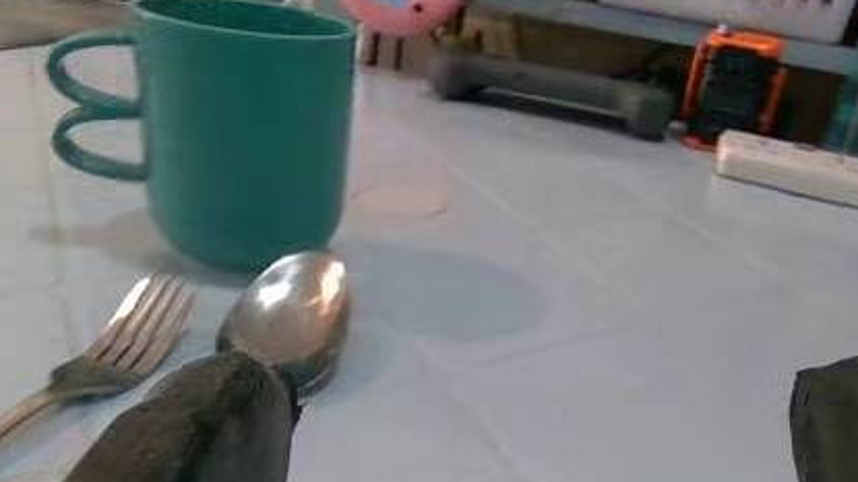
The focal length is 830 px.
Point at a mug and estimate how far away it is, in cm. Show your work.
Position in the image: (244, 125)
Endpoints: (61, 118), (348, 144)
Size in pixels = sqrt((348 - 61)^2 + (144 - 118)^2) = 288 px
Actual size ≈ 10.3 cm
Distance = focal length * actual size / size in pixels = 830 * 10.3 / 288 = 29.7 cm
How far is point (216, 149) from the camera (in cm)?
29.1
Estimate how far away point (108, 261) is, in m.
0.321
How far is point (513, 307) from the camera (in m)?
0.339
